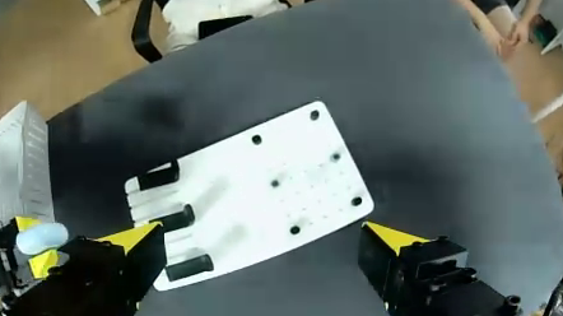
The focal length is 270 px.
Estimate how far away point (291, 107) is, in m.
0.363
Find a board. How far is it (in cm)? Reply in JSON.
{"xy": [261, 181], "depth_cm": 32.5}
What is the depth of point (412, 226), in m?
0.295
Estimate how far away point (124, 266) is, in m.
0.068
